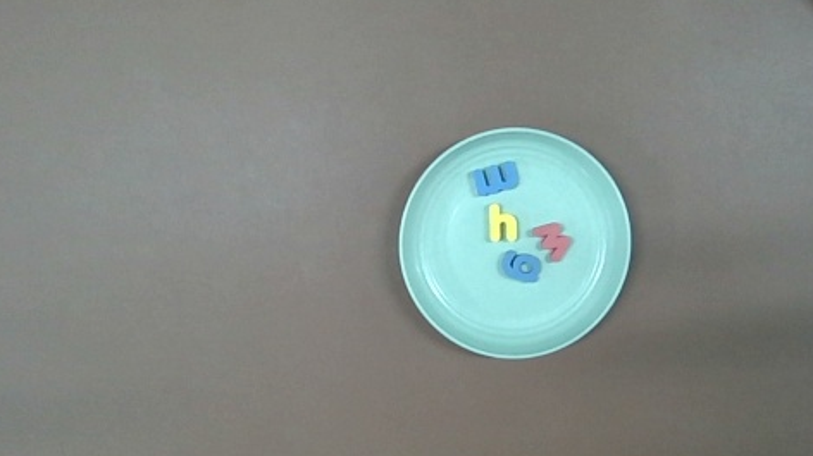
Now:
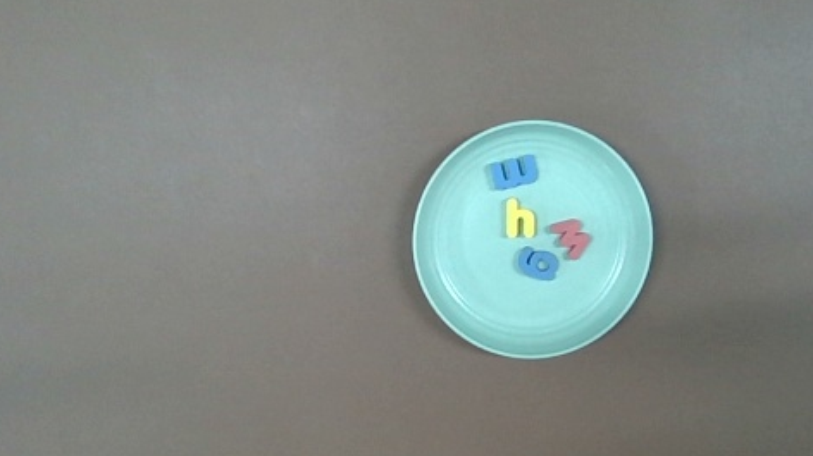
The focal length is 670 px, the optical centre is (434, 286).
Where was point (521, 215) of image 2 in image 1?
[503, 220]
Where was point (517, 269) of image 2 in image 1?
[501, 272]
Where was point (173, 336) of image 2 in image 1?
[169, 345]
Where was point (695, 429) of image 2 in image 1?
[679, 425]
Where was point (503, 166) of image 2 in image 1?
[485, 172]
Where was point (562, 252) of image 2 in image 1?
[544, 254]
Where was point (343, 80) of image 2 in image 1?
[329, 94]
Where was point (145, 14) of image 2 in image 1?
[139, 36]
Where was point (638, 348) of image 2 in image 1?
[621, 347]
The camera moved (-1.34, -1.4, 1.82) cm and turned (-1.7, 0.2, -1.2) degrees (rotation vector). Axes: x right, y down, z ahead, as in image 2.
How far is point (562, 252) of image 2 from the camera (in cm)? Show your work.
In image 1: (544, 254)
Lens distortion: small
With the camera's turn undone = (544, 254) rotated by (1.7, -0.2, 1.2) degrees = (543, 236)
Disparity in x = 543 − 562 = -19 px
Pixels from centre = 543 − 434 = 109 px
Depth = (focal length × move right − pixels from centre × move ahead) / disparity = (670 × (-1.34) − 109 × 1.82) / (-19) = (-897.8 − 198.38) / (-19) = -1096.18 / (-19) = 57.7 cm
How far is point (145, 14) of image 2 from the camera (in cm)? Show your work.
In image 1: (139, 36)
Lens distortion: small
With the camera's turn undone = (139, 36) rotated by (1.7, -0.2, 1.2) degrees = (138, 6)
Disparity in y = 6 − 14 = -8 px, too small to triangulate
Depth by eye ≈ 56.5 cm
